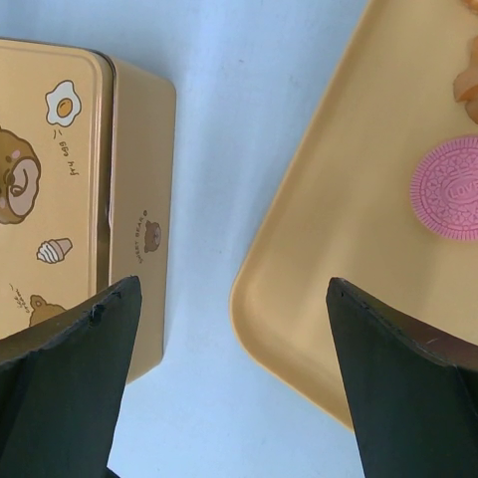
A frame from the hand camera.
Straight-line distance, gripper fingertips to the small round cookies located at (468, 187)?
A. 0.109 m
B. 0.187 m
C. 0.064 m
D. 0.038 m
A
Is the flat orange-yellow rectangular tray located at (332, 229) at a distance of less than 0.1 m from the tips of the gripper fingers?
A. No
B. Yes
B
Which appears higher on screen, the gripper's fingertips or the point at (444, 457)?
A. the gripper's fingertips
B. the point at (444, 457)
A
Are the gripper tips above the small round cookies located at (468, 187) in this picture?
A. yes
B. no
B
